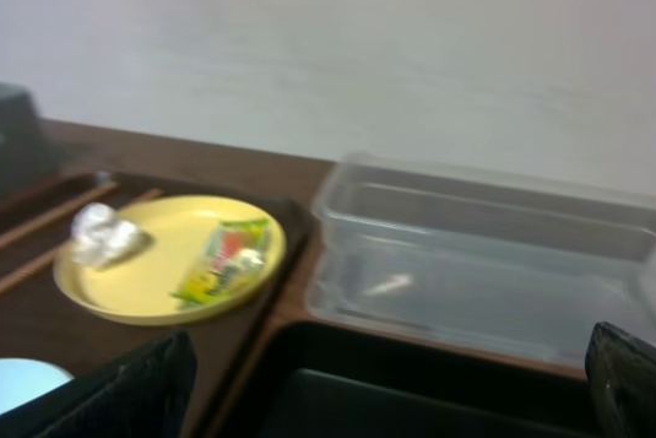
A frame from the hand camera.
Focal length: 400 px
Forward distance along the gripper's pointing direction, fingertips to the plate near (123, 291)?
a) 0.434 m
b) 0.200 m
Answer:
b)
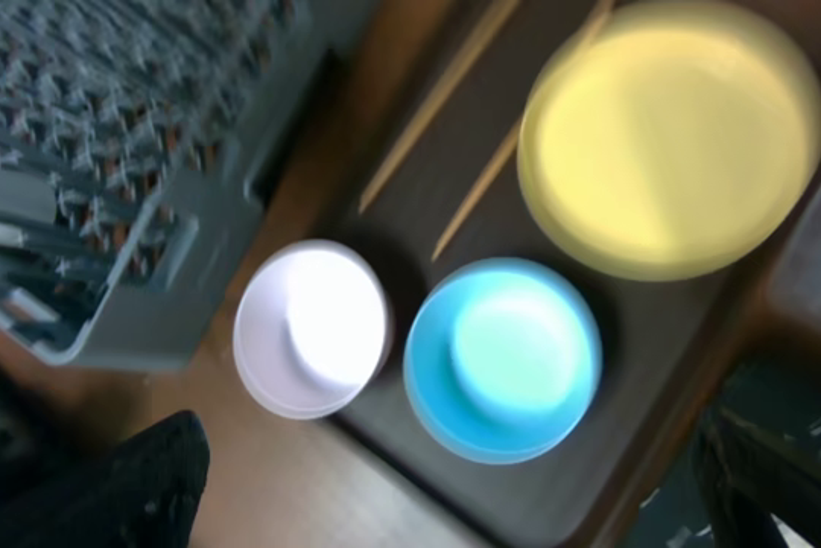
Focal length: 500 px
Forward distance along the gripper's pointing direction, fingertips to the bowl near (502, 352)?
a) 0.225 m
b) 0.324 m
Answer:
a)
